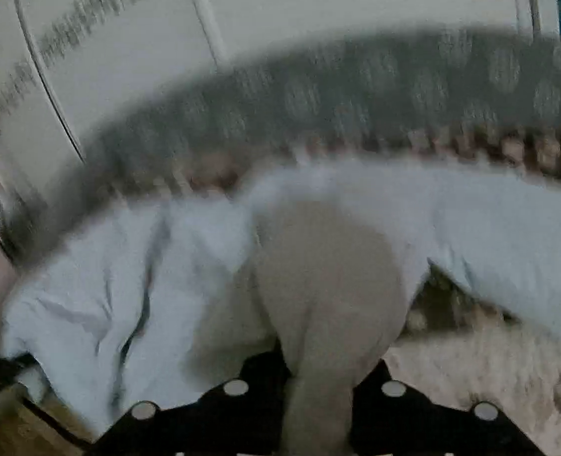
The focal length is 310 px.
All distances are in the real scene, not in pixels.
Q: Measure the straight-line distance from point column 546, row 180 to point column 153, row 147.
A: ~948 mm
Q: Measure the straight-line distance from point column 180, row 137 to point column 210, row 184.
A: ~219 mm
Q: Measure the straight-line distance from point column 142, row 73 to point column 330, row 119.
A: ~815 mm
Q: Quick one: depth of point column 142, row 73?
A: ~989 mm
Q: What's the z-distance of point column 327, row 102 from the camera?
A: ~633 mm
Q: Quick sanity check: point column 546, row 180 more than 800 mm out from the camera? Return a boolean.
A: false
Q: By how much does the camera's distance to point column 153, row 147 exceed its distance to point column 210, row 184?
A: ~145 mm
